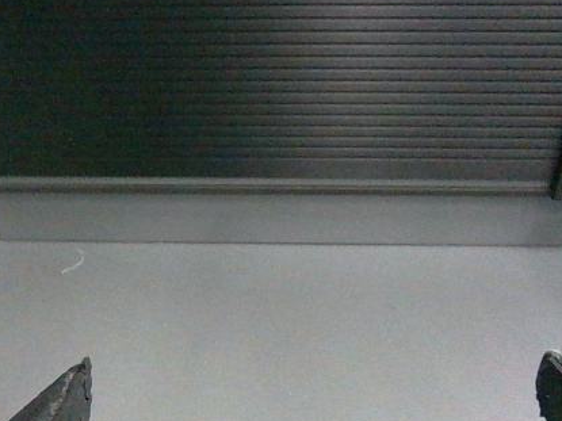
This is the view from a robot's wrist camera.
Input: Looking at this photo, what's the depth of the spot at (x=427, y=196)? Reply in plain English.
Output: The depth is 1197 mm.
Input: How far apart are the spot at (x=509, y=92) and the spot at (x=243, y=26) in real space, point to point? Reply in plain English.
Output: ~514 mm
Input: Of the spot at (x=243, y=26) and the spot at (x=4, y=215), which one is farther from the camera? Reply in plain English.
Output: the spot at (x=4, y=215)
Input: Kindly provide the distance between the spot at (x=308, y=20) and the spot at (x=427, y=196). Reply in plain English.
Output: ~451 mm
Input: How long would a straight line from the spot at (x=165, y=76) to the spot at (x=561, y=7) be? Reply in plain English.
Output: About 717 mm.
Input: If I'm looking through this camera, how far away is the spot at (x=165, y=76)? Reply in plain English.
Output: That's 1055 mm.
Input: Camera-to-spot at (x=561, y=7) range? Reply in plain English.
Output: Roughly 998 mm.
